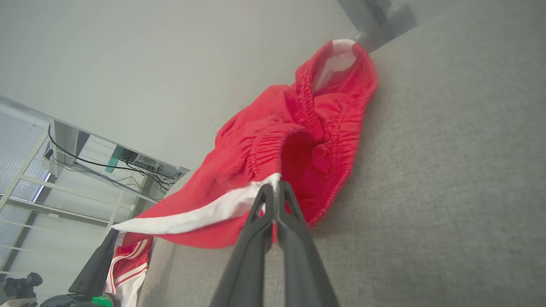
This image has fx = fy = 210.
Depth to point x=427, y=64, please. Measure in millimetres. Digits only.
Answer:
135
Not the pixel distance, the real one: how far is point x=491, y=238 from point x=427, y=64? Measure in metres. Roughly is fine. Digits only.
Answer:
0.11
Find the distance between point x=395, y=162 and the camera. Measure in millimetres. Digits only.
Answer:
119
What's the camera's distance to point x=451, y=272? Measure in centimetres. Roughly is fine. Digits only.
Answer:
8
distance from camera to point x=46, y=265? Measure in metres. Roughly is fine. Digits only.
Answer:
1.66
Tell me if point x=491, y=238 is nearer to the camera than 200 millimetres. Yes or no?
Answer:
Yes.
